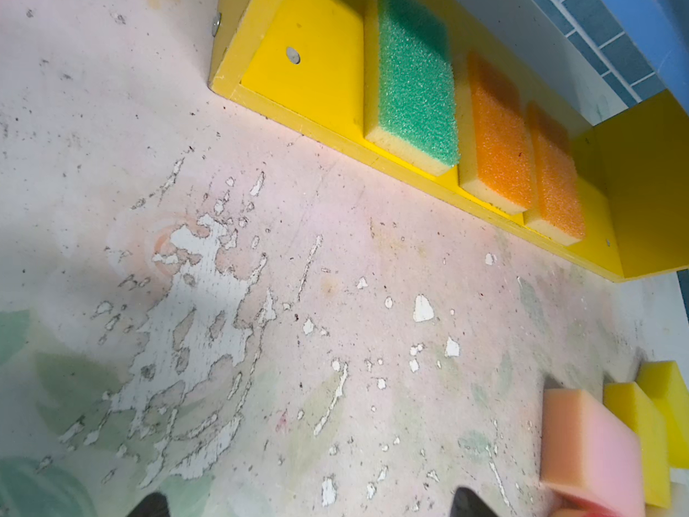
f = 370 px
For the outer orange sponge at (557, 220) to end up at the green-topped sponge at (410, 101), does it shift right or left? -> left
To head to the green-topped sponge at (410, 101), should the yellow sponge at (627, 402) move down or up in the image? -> up
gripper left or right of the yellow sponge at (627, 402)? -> left
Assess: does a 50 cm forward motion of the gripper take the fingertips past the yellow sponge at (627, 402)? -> yep
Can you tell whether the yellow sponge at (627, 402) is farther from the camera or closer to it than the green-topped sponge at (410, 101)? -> farther
